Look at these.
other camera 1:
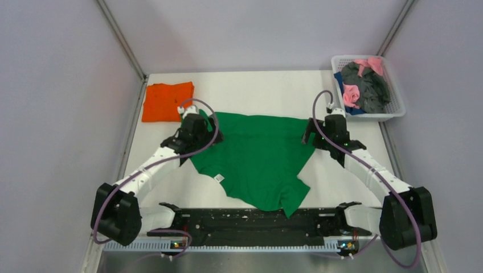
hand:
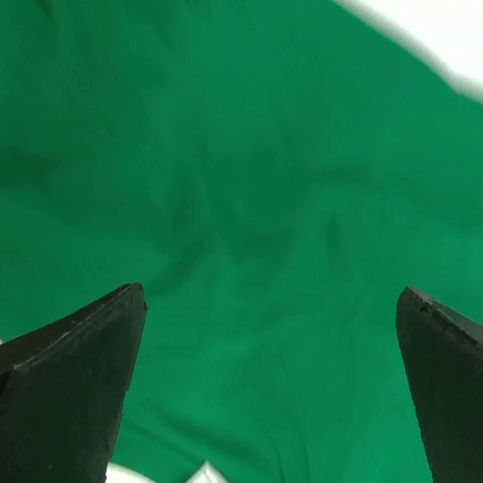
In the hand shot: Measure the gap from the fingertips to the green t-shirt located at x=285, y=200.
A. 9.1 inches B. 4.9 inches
B.
